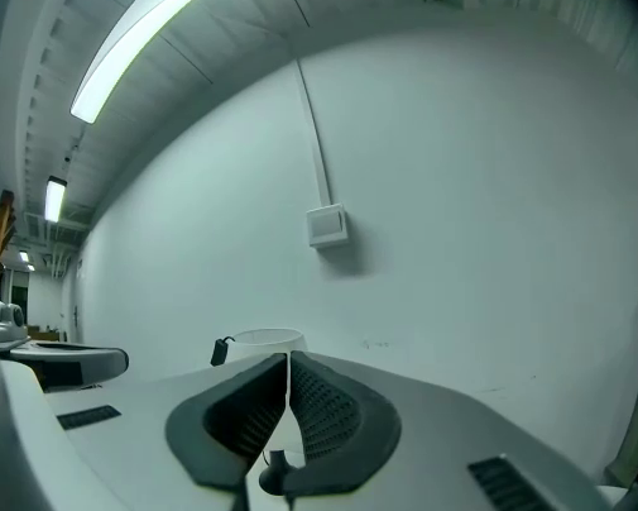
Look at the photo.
In terms of distance to the camera, between point <301, 196> and point <166, 282> the larger belongs to point <166, 282>.
From the viewpoint of this photo, point <331, 115> is 20.8 inches away.
Of point <238, 223> and point <403, 227>, the shallower in depth is point <403, 227>.
Point <411, 166> lies at roughly 16.9 inches from the camera.
